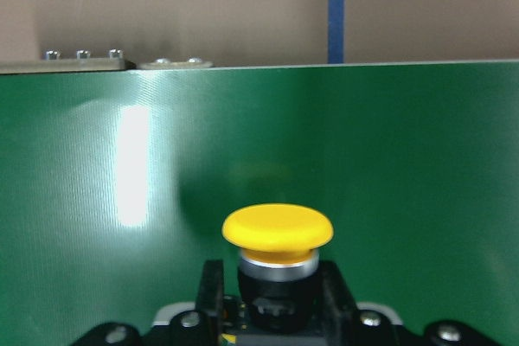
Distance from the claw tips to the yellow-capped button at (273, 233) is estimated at 0.031 m.
